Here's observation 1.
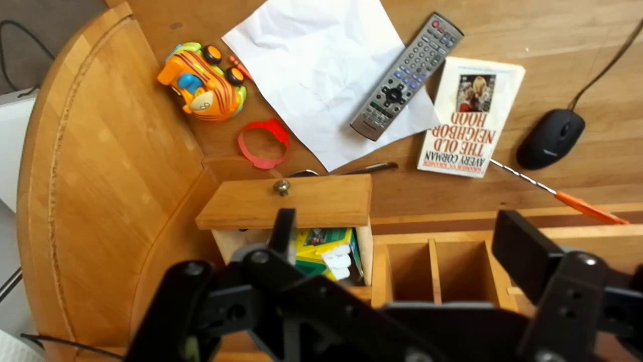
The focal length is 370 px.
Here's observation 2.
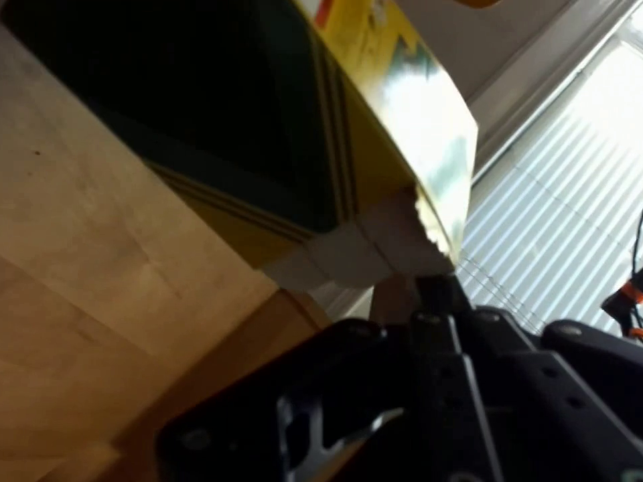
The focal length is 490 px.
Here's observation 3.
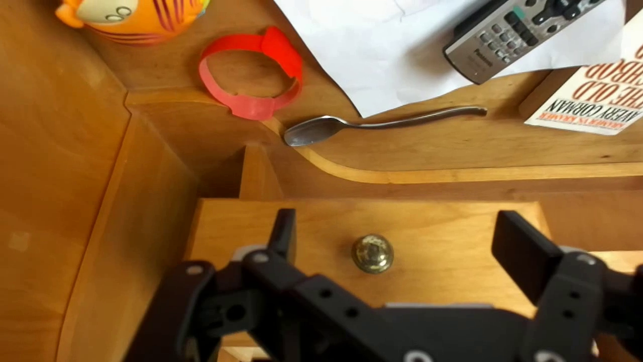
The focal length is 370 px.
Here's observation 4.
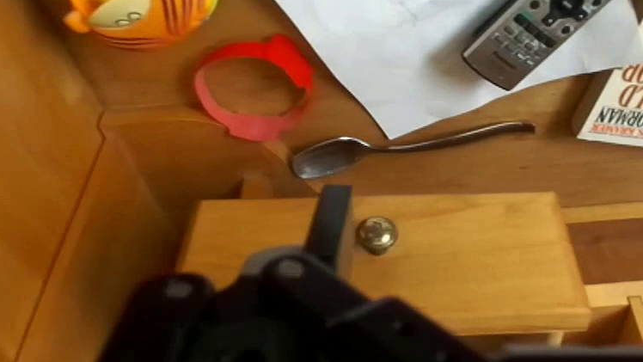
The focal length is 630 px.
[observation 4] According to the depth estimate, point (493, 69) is 43 centimeters from the camera.
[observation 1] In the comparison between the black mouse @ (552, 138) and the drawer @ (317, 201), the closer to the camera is the drawer.
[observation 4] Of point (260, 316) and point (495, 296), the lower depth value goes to point (260, 316).
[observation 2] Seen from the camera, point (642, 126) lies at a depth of 90 centimeters.
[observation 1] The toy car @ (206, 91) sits 53 centimeters from the camera.
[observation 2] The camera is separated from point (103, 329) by 33 centimeters.
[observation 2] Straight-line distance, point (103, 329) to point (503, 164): 73 centimeters.
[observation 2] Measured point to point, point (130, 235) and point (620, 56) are 101 centimeters apart.
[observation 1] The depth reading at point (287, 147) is 62 centimeters.
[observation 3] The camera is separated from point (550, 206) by 48 centimeters.
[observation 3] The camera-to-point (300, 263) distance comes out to 21 centimeters.
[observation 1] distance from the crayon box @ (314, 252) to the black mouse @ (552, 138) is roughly 38 centimeters
